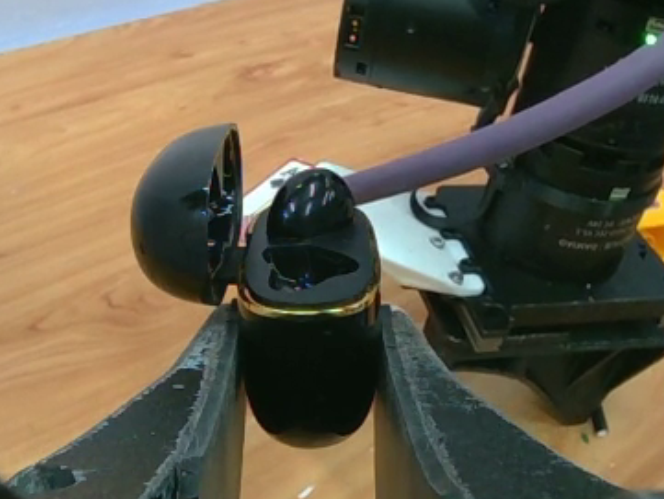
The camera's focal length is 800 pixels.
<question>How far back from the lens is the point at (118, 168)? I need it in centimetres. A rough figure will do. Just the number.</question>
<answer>53</answer>
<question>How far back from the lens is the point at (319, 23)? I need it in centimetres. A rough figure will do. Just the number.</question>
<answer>74</answer>
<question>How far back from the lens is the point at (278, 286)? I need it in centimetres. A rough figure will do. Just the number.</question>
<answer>12</answer>
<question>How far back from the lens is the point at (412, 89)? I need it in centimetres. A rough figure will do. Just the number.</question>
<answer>26</answer>
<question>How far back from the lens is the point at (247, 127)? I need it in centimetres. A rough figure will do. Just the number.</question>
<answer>58</answer>
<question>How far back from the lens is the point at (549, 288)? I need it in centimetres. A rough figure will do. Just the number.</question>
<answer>29</answer>
